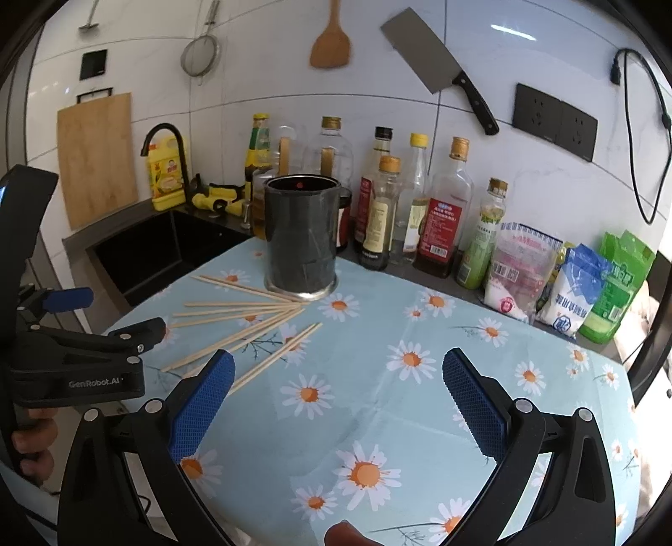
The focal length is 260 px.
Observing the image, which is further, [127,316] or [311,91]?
[311,91]

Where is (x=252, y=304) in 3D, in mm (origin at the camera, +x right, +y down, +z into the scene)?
(-122, 37, 366)

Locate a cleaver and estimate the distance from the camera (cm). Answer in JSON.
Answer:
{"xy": [437, 75], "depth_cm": 32.8}

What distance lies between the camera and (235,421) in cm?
21.6

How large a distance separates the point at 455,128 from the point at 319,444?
51.2cm

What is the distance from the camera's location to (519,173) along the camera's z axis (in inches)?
13.64

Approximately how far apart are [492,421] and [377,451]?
18.4 centimetres

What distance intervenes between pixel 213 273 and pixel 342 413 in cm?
32.2

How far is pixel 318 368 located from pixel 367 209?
30.0cm

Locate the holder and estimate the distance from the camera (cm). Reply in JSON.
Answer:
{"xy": [300, 239], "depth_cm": 33.2}

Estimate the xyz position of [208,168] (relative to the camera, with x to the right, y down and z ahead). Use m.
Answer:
(-0.424, -0.369, 0.733)

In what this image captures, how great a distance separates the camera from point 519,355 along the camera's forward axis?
30.5 cm

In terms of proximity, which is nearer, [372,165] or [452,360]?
[452,360]

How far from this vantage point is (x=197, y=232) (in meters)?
0.66

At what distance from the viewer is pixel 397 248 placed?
1.551 ft

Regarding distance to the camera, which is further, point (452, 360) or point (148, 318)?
point (148, 318)

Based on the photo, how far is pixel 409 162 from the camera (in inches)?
15.78

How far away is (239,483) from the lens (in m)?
0.16

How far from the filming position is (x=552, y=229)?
353mm
